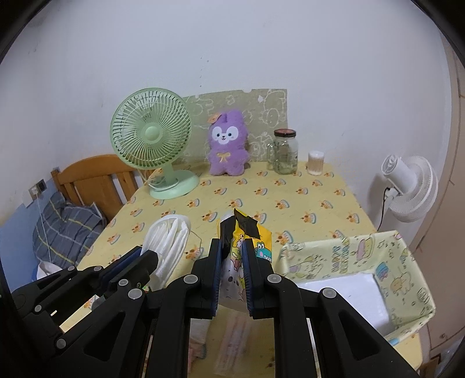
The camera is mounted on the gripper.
Would tapping the green desk fan at pixel (150, 124) from the right move it closer to the middle of the image?
Options: no | yes
no

Would a leftward swipe starting at the green desk fan at pixel (150, 124), as seen by the camera, head toward the purple plush toy at pixel (228, 155)?
Options: yes | no
no

